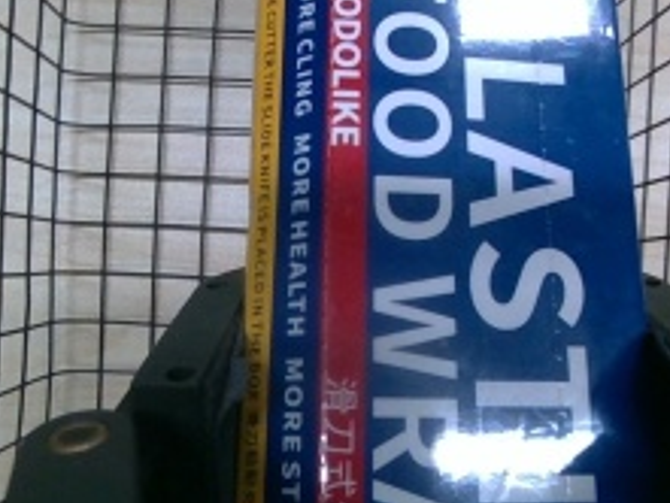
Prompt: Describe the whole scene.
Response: A blue box of plastic food wrap with large white lettering and red and yellow stripes stands in a dark wire basket. Dark gripper parts reach in from the lower left and the right edge, on either side of the box. Bright light reflects off the box's glossy surface, and a pale surface shows through the wire mesh.

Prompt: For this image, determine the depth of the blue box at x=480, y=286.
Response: 78 mm

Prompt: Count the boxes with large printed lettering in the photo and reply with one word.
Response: One

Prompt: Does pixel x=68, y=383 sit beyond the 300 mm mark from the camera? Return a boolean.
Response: false

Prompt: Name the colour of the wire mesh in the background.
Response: Black or dark grey

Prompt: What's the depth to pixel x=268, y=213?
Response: 81 mm

